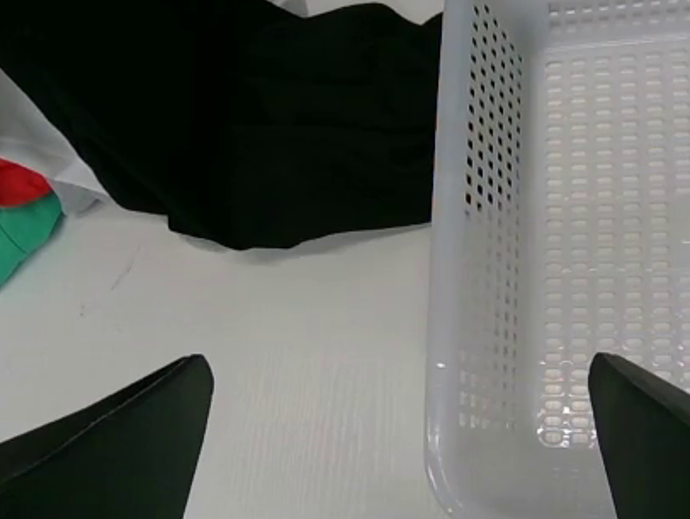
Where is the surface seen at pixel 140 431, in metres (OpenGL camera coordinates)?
(-0.035, -0.029, -0.115)

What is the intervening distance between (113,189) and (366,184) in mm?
157

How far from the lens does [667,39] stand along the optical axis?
42.1 cm

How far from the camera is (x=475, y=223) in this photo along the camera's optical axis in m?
0.348

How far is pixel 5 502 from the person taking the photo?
0.257 ft

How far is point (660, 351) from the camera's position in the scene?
371 mm

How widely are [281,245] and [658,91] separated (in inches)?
10.55

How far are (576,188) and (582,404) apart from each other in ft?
0.449

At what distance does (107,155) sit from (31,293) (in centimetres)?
20.8

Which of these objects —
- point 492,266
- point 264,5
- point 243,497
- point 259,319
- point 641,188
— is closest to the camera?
point 492,266

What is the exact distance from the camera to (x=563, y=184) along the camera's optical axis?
42.0 centimetres

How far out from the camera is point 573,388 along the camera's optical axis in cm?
38.3

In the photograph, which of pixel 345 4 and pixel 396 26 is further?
pixel 345 4

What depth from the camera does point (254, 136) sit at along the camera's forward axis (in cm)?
45.1

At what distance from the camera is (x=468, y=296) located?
333mm

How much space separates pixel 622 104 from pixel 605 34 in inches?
1.96

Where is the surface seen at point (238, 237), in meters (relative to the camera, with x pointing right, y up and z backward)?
(-0.071, 0.014, -0.457)

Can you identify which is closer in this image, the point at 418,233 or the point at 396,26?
the point at 418,233

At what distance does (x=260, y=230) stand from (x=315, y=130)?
76 millimetres

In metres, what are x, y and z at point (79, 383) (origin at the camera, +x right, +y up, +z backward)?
(-0.199, -0.094, -0.510)

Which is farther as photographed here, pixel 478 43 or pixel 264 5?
pixel 264 5

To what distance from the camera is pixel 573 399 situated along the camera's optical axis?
381mm

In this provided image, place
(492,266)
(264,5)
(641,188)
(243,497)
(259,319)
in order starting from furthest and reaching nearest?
1. (264,5)
2. (259,319)
3. (243,497)
4. (641,188)
5. (492,266)
